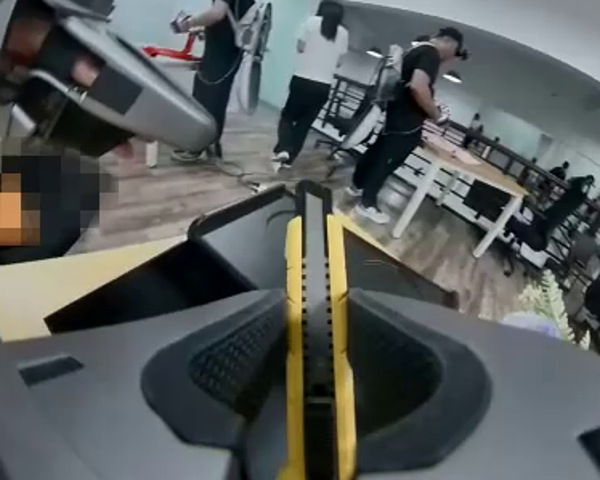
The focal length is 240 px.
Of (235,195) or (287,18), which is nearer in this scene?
(235,195)

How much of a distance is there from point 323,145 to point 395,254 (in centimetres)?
200.5

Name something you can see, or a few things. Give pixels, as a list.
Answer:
- yellow-and-black utility knife (313, 345)

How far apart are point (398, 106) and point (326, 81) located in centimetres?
67.0

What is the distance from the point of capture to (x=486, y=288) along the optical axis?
1.661m

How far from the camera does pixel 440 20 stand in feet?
6.204

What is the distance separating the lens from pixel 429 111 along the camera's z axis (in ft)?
4.216

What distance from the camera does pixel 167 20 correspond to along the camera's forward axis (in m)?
1.825

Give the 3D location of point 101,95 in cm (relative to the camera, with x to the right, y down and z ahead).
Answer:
(-10.5, -6.7, 9.2)

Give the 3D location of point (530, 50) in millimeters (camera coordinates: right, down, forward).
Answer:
(2547, -1888, 1441)

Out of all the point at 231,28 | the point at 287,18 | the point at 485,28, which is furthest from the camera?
the point at 287,18

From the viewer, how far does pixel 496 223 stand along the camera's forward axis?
5.720 ft

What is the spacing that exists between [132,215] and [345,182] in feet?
6.128

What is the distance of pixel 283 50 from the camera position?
301.6cm

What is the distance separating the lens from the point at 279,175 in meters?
2.118

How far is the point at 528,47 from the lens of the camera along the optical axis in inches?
55.54

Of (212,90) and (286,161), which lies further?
(286,161)

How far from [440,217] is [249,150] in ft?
7.148
